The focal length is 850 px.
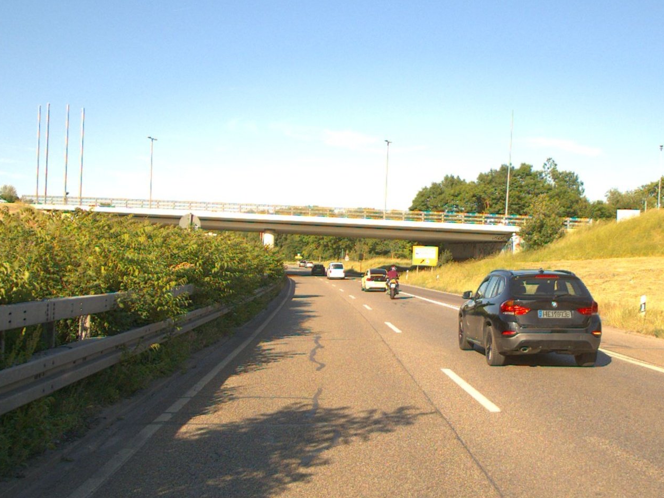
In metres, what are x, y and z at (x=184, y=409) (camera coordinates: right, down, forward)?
(-1.61, 1.68, 9.37)

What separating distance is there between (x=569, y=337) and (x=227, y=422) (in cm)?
595

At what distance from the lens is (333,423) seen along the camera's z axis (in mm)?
8518

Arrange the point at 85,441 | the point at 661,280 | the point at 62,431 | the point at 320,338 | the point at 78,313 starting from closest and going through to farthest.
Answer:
the point at 62,431, the point at 85,441, the point at 78,313, the point at 320,338, the point at 661,280

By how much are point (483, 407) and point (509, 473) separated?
124 inches

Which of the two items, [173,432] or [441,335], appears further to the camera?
[441,335]

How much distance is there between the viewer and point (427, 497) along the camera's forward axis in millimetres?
5792

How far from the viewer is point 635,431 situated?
8.26 meters

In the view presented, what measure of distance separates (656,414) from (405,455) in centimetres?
358

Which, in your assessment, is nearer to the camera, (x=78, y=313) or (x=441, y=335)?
(x=78, y=313)

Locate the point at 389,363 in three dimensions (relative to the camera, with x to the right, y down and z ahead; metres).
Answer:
(0.94, 1.79, 13.90)

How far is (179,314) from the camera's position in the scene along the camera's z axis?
14282mm

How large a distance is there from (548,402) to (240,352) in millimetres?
7091

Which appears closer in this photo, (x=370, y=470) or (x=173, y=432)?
(x=370, y=470)

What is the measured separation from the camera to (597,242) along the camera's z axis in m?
67.8

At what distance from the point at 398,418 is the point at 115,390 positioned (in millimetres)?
3059

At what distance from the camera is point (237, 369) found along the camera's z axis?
13179 mm

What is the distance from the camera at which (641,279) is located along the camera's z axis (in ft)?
166

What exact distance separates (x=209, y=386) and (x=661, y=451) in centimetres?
596

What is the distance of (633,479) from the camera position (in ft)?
20.7

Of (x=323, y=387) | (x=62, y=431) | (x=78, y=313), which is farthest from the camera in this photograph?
(x=323, y=387)

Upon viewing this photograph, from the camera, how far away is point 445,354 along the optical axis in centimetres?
1550

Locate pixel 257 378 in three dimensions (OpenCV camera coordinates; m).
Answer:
(-1.05, 1.75, 12.11)
